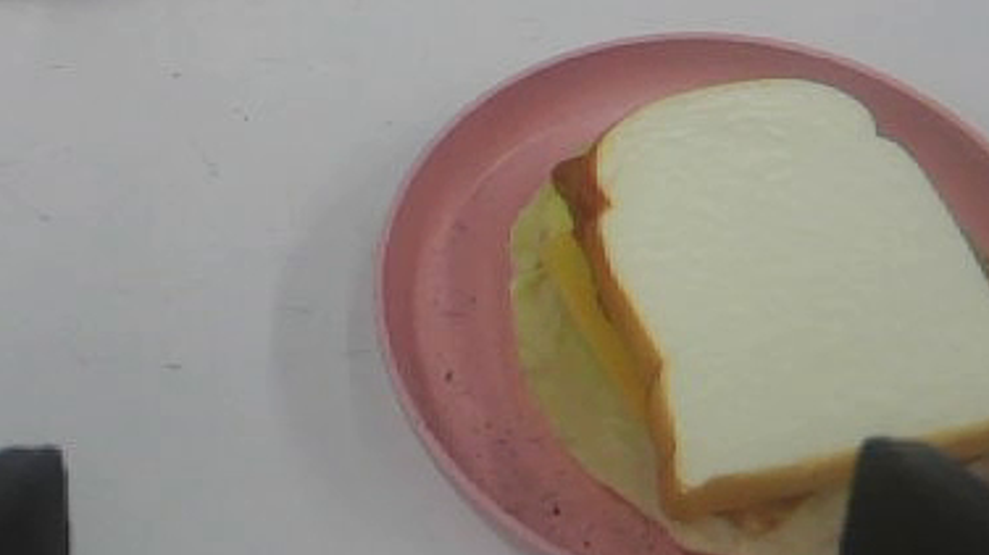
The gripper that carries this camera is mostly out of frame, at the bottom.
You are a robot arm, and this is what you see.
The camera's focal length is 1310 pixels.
What is the fingertip distance to the round pink plate at (x=456, y=301)? No need to be exact.
Answer: 297 millimeters in a straight line.
For the next grasp on the sandwich at (x=798, y=288), shift left or shift right?
Answer: The sandwich at (x=798, y=288)? right.
How far does the TCP still need to travel forward to reach the level of the sandwich at (x=798, y=288)? No need to be exact.
Answer: The sandwich at (x=798, y=288): 227 millimeters.
